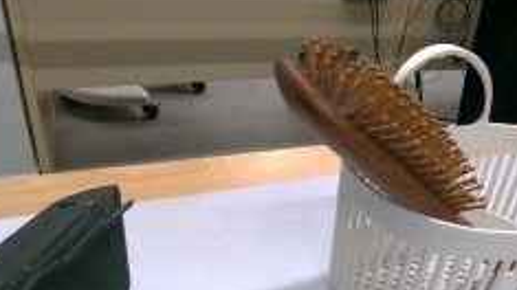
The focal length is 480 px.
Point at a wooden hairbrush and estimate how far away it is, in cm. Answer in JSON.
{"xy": [361, 115], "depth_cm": 20.3}
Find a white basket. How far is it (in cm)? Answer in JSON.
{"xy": [445, 286], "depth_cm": 24.8}
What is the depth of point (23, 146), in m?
1.326
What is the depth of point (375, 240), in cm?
25.8
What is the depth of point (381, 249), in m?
0.257
